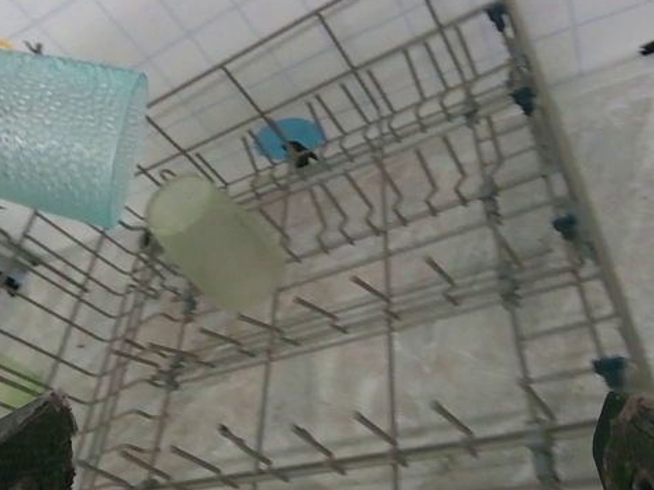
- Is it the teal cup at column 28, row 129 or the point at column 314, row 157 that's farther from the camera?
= point at column 314, row 157
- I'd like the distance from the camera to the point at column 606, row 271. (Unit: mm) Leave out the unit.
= 287
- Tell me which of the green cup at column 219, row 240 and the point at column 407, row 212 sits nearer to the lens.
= green cup at column 219, row 240
